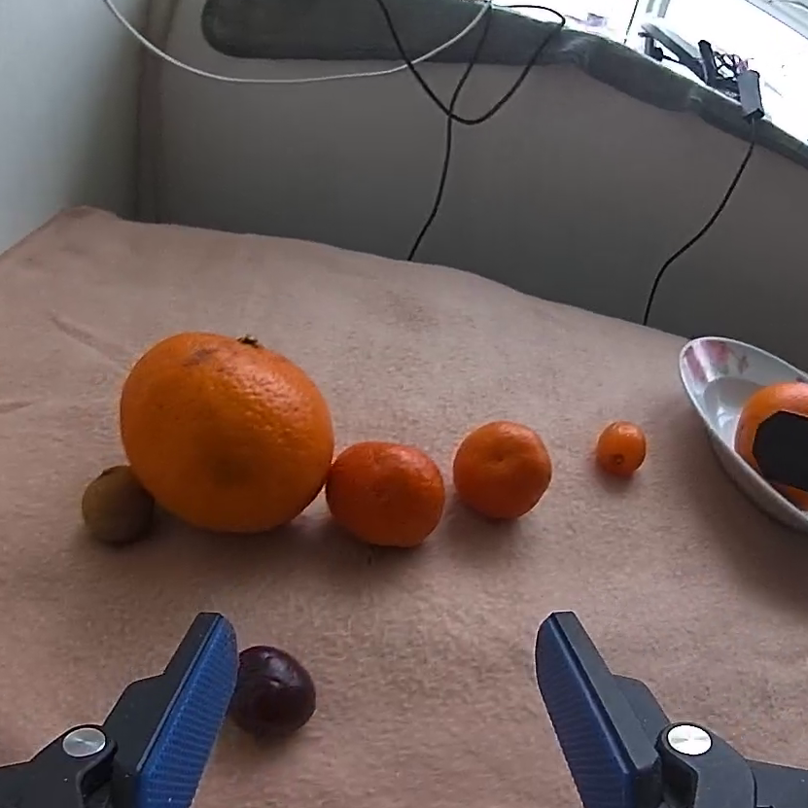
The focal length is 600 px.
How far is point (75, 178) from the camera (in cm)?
36.1
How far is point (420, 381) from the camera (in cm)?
28.7
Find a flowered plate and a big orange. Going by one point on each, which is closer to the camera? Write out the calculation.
Flowered plate: pixel (720, 372), depth ≈ 33.7 cm
Big orange: pixel (223, 425), depth ≈ 16.5 cm
Depths: 16.5 < 33.7
Closer: big orange
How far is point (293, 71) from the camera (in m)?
0.413
